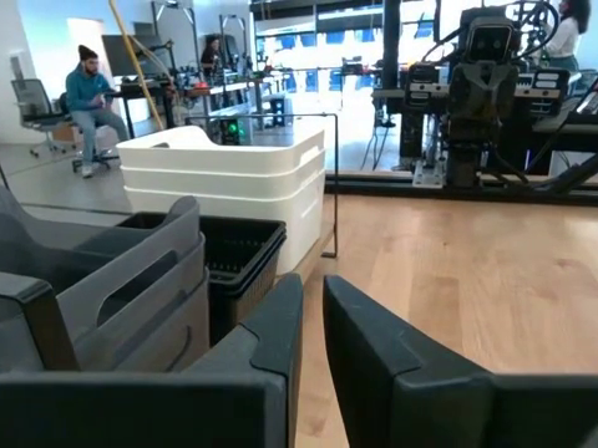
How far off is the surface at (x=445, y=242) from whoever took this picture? 55.8 centimetres
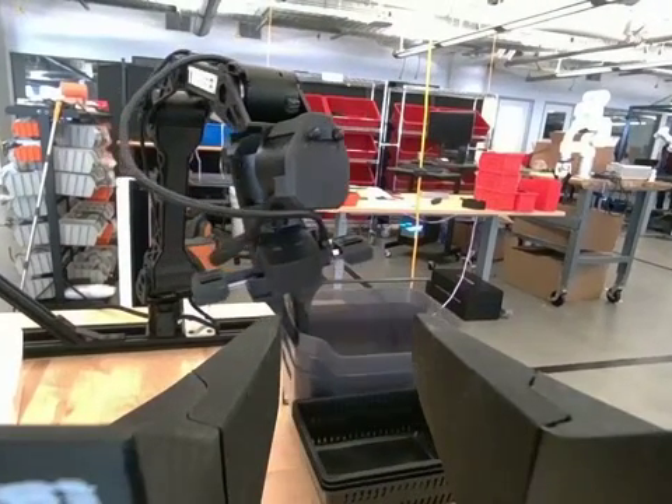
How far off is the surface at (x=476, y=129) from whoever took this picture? 374.9 centimetres
